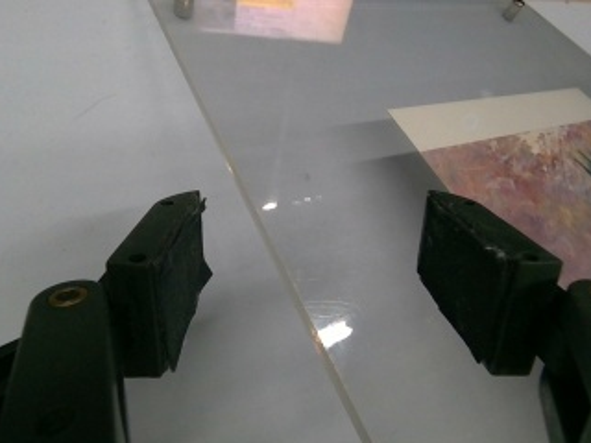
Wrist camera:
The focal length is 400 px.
(1) Find the real distance, not the image one, between the sheet at pixel <338, 93> and the surface at <74, 218>. Answer in centimeters.
Solution: 12.3 cm
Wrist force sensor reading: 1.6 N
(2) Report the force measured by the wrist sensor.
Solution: 1.6 N
(3) I want to know how far the surface at <126, 335> is from the surface at <490, 139>. Answer in centimeters.
Solution: 14.9 cm
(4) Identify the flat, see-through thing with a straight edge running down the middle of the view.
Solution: It is a clear, transparent panel, like glass or acrylic.
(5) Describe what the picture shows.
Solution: Two black gripper fingers are held open over a pale surface and the edge of a clear panel, with colorful printed or painted pictures near the top and right.
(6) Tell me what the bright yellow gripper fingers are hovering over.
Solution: The gripper fingers are black, not yellow; they're over a pale surface and a clear panel.
